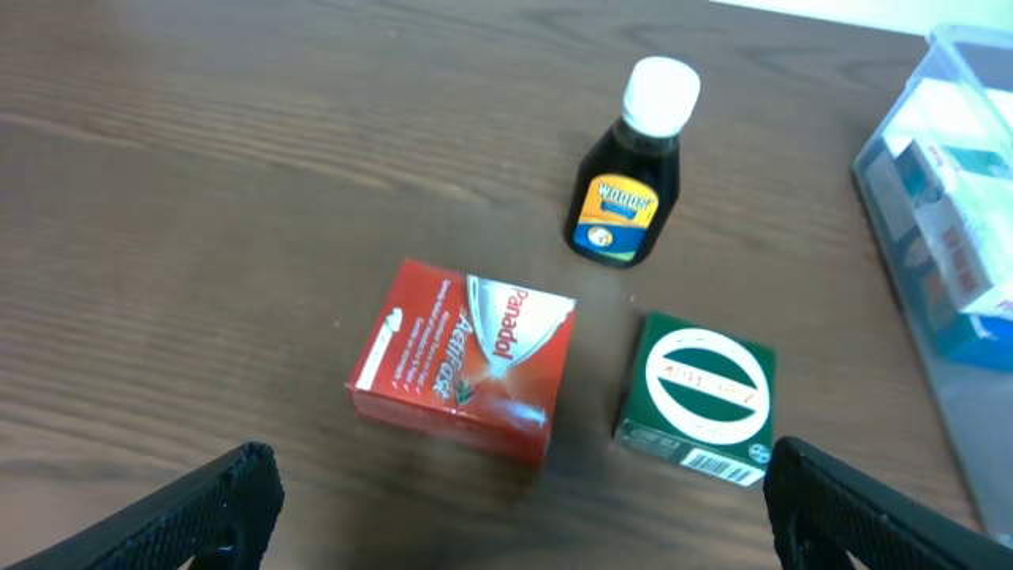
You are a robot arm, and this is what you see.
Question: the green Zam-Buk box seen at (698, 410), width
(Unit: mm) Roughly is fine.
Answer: 63 mm

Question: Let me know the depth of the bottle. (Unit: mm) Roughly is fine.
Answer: 246 mm

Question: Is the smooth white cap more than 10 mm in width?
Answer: yes

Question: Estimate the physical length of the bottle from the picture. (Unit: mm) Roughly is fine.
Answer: 110 mm

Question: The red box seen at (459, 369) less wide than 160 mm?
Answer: yes

